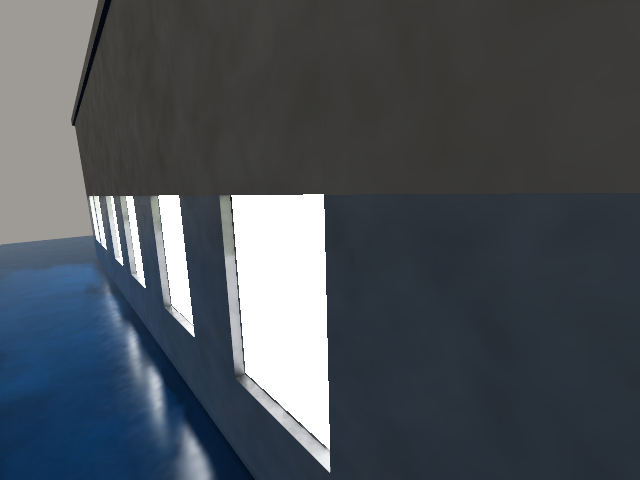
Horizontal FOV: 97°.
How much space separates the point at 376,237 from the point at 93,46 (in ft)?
20.43

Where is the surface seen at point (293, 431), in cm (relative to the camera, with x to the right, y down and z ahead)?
(-16.5, 119.6, 177.8)

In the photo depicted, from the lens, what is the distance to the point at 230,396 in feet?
7.99

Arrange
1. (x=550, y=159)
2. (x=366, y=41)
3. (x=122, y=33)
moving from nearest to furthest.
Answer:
(x=550, y=159) → (x=366, y=41) → (x=122, y=33)

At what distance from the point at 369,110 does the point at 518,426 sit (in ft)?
3.57

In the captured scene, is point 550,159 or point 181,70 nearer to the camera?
point 550,159

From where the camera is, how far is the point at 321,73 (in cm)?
116.8

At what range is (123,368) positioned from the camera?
3799 mm

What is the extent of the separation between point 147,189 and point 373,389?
141.35 inches

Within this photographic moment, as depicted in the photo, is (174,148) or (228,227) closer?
(228,227)

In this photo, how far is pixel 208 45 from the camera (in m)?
1.85

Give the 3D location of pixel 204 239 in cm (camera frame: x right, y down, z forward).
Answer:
(-96.5, -0.4, 237.8)

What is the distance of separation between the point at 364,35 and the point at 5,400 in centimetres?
507.1

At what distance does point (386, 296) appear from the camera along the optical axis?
1.08 meters

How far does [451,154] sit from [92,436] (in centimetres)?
385.3

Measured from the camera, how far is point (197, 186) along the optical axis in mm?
2331

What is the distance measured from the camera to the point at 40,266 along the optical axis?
9.48m

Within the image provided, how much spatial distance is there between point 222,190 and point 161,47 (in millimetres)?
1600

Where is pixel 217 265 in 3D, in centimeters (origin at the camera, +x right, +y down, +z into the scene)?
(-81.0, 20.2, 225.0)

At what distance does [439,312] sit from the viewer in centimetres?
93.4

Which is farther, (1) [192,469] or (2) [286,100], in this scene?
(1) [192,469]

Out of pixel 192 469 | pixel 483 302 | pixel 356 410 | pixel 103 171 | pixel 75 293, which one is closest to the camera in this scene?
pixel 483 302

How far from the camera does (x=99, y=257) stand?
32.210 feet
